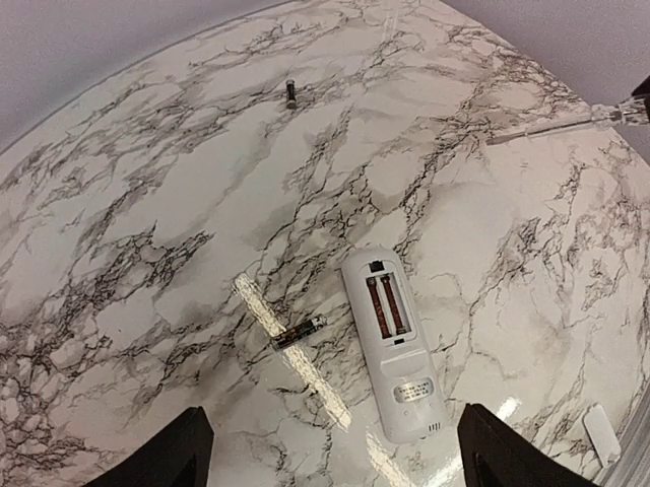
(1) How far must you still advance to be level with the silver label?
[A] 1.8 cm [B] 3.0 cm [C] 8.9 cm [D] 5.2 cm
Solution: C
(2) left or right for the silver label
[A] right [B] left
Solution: A
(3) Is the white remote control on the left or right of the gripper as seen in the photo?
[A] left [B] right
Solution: B
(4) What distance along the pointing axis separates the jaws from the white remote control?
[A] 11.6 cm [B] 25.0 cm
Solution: A
